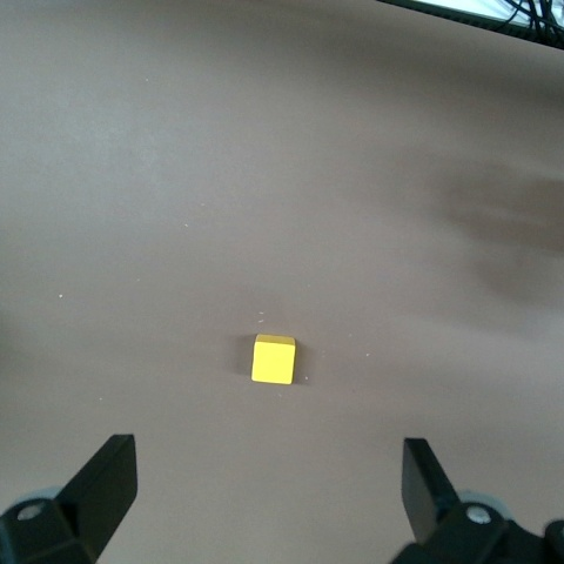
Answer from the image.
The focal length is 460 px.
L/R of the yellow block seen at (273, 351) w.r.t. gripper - Left.
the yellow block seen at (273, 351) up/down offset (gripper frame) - Down: 2.7 inches.
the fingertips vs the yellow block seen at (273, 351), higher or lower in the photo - Lower.
